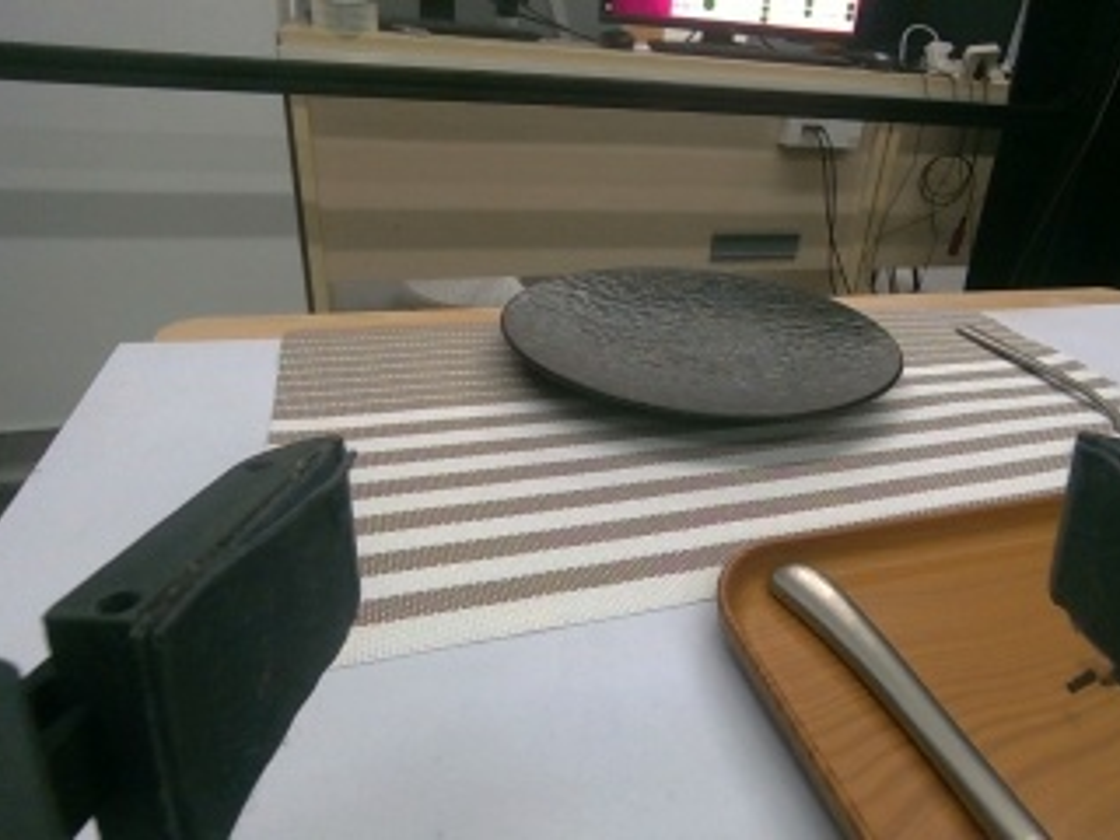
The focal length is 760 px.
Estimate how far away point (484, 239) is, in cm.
145.4
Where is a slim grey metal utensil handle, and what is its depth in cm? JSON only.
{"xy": [806, 589], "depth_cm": 23.6}
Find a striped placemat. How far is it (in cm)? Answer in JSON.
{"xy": [561, 509], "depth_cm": 28.0}
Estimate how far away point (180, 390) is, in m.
0.339
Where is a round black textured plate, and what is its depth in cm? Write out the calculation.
Location: (687, 341)
Opposite edges: (501, 321), (901, 365)
Apparent size = √((901 - 501)² + (365 - 321)²) = 402 px
Real size ≈ 20.1 cm
Depth = focal length × real size / apparent size = 760 × 20.1 / 402 = 38.0 cm
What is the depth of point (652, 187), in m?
1.503
